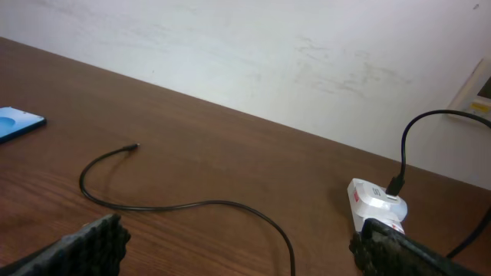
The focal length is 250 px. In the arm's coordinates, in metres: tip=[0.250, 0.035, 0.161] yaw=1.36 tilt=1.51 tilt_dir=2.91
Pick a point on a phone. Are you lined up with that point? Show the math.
Phone: pixel (19, 122)
Going straight down, the gripper lands: below the picture
Gap right in the picture ≈ -0.315 m
Gap up in the picture ≈ 0.273 m
Picture right, in the arm's axes = (cos(yaw), sin(yaw)) = (cos(1.36), sin(1.36)) = (0.209, 0.978)
Picture up, in the arm's axes = (-sin(yaw), cos(yaw)) = (-0.978, 0.209)
Move = gap right · picture right + gap up · picture up = -0.315 · (0.209, 0.978) + 0.273 · (-0.978, 0.209) = (-0.333, -0.251) m
Goal = tip + move = (0.250, 0.035) + (-0.333, -0.251) = (-0.083, -0.216) m
Length of the move = √((-0.333)² + (-0.251)²) = 0.417 m
Lined up (within 0.02 m)? 0.417 ≥ 0.02, so no
